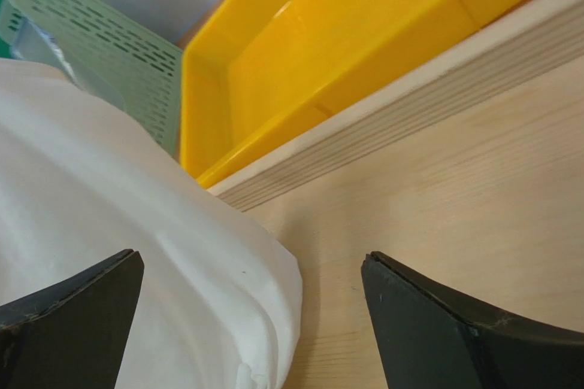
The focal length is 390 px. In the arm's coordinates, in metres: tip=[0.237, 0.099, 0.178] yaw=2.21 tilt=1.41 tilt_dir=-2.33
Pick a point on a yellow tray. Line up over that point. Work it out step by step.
Yellow tray: at (288, 57)
Spot straight below the gripper: (438, 315)
Gap right in the picture ~ -0.109 m
Gap up in the picture ~ 0.319 m
Picture right, in the arm's axes = (cos(yaw), sin(yaw)) = (cos(2.21), sin(2.21)) = (-0.597, 0.803)
Picture up, in the arm's axes = (-sin(yaw), cos(yaw)) = (-0.803, -0.597)
Move = gap right * picture right + gap up * picture up = -0.109 * (-0.597, 0.803) + 0.319 * (-0.803, -0.597) = (-0.191, -0.278) m
Target = tip + move = (0.237, 0.099) + (-0.191, -0.278) = (0.046, -0.179) m
Length of the move = sqrt((-0.191)**2 + (-0.278)**2) = 0.337 m
Already lined up (within 0.02 m)? 0.337 >= 0.02, so no
